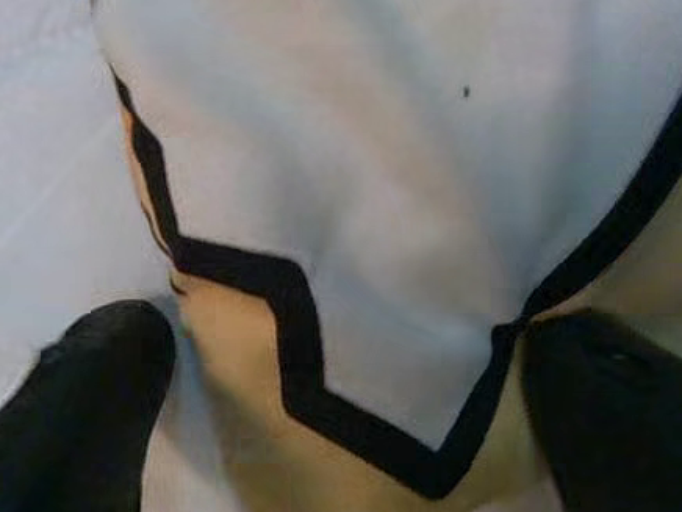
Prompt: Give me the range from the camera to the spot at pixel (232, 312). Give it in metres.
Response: 0.088 meters

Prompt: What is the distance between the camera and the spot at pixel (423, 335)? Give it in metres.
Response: 0.086 meters

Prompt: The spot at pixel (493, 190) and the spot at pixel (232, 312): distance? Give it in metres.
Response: 0.039 meters

